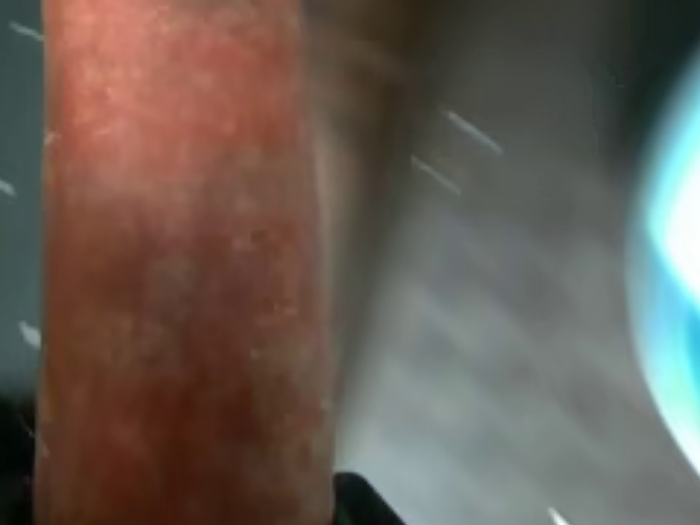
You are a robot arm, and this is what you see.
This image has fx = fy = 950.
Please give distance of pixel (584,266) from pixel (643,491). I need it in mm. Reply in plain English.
Taking depth into account, pixel (584,266) and pixel (643,491) are 51 mm apart.

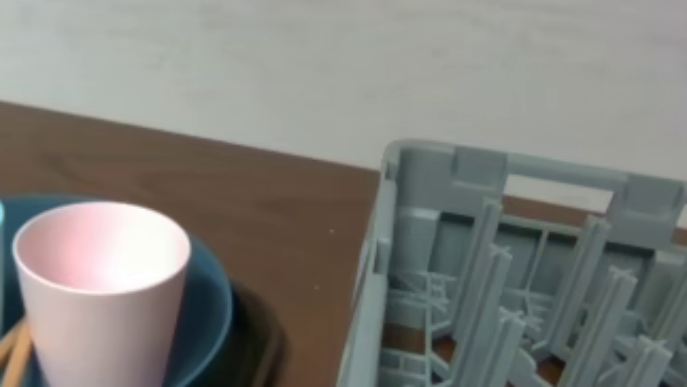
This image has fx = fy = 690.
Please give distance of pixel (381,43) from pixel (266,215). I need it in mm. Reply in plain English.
Taking depth into account, pixel (381,43) and pixel (266,215) are 171 mm apart.

